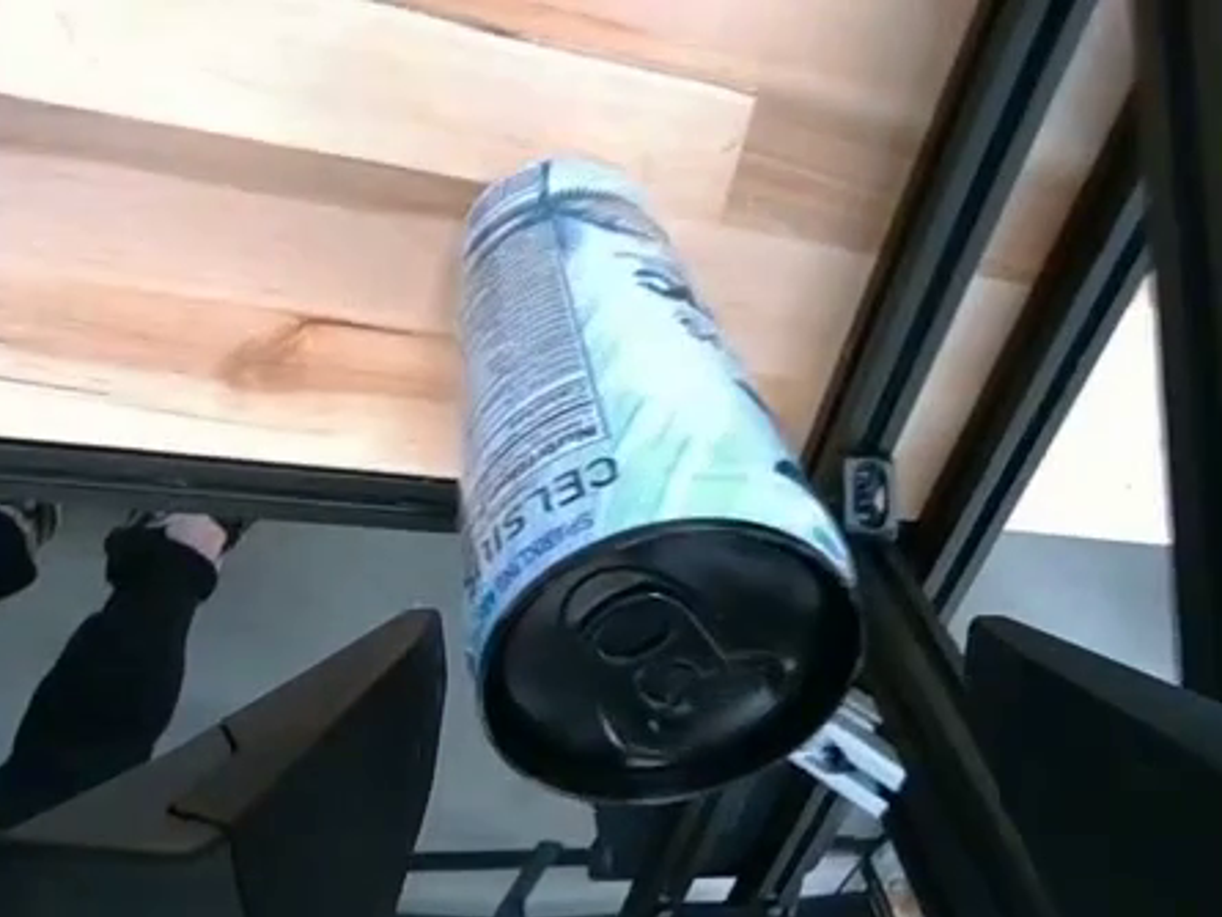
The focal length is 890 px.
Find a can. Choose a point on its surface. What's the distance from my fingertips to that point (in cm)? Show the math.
Where the fingertips would meet: at (730, 645), depth ≈ 10.9 cm
Can: at (665, 632), depth ≈ 11.6 cm
Ahead = object depth - fingertip depth = 11.6 - 10.9 = 0.7 cm
Right of the fingertips ≈ -0.8 cm
Down from the fingertips ≈ 0.0 cm
Distance = √(ahead² + right² + down²) = √(0.7² + (-0.8)² + 0.0²) = 1.1 cm
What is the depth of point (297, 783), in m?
0.07
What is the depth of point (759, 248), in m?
0.25
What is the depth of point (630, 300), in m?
0.16
